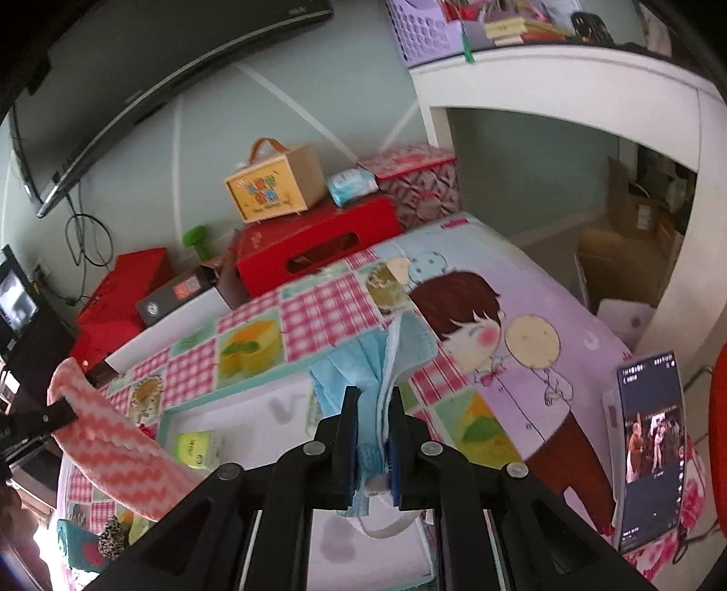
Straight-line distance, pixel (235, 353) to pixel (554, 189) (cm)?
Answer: About 123.3 cm.
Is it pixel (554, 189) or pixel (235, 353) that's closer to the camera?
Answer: Pixel (235, 353).
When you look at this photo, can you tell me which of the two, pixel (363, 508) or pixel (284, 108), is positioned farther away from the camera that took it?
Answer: Pixel (284, 108).
